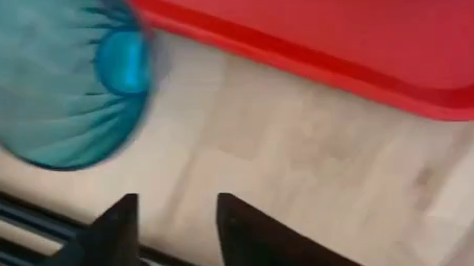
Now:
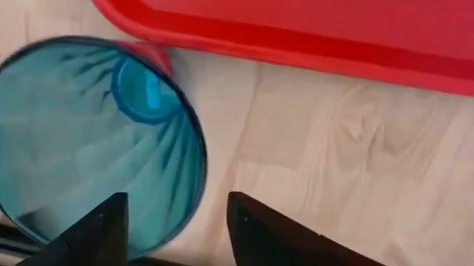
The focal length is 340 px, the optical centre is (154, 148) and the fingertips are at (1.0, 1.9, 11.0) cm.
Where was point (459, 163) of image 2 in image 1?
[394, 176]
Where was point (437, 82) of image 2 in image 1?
[393, 99]
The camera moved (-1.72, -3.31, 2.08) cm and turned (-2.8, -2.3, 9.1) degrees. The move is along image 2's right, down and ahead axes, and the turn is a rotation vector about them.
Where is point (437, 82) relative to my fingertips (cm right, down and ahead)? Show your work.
Match in image 1: (393, 99)
Lens distortion: small
Corrected for the turn = (393, 99) rotated by (2.8, 2.3, -9.1) degrees = (404, 40)
Disparity in y = 40 - 82 = -42 px
Pixels from centre = 40 - 148 = -108 px
Depth = (focal length * move down - pixels from centre * move ahead) / disparity = (340 * (-3.31) - (-108) * 2.08) / (-42) = (-1125.4 - (-224.64)) / (-42) = -900.76 / (-42) = 21.4 cm
Right of the camera ~ 18.1 cm
Down from the camera ~ -4.2 cm
From the fingertips = (right, down, depth) - fingertips = (18.1, -4.2, 21.4) - (1.0, 1.9, 11.0) = (17.1, -6.1, 10.4) cm
Between the fingers? no
